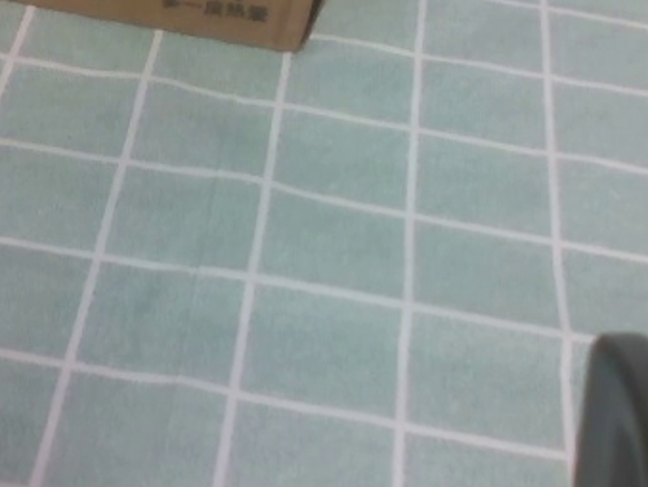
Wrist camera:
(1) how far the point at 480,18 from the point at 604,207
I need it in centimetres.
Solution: about 9.9 cm
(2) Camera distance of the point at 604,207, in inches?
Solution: about 16.1 in
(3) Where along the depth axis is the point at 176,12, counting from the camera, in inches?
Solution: about 16.3 in
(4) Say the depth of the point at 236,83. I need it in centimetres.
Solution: about 42.1 cm
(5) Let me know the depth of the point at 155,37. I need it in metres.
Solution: about 0.427 m
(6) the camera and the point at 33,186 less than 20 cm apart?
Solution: no
